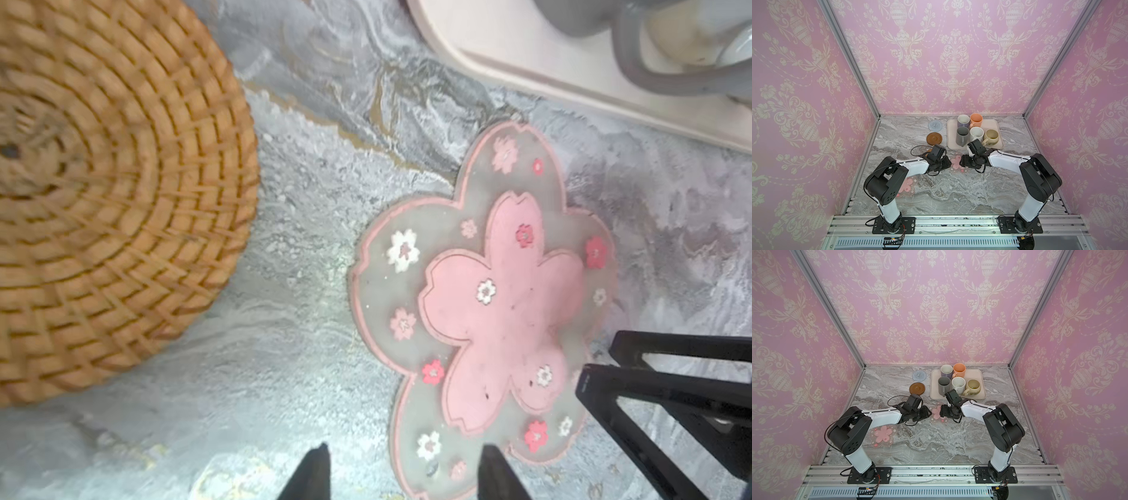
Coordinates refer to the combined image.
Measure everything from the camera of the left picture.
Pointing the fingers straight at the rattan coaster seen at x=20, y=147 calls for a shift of 0.088 m to the left and 0.063 m up.
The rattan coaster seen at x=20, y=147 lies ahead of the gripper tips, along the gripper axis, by 0.032 m.
